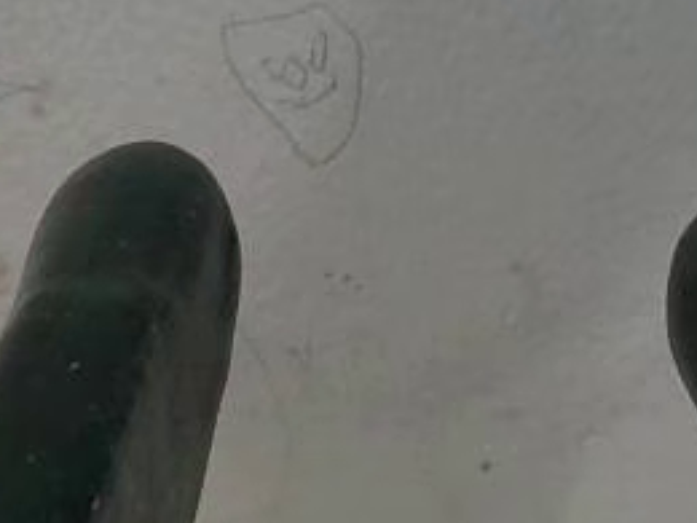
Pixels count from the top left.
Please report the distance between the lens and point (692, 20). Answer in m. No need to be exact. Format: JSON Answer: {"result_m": 0.23}
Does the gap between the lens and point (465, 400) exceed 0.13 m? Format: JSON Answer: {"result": true}
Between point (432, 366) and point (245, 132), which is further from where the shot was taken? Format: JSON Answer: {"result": "point (432, 366)"}
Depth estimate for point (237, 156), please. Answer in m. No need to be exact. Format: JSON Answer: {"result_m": 0.26}
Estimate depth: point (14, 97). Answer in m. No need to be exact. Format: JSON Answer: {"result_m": 0.26}
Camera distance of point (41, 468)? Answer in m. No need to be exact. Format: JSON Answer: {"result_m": 0.06}
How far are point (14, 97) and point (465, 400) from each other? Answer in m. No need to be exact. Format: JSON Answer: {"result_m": 0.15}
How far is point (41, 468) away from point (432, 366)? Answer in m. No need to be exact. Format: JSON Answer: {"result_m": 0.25}
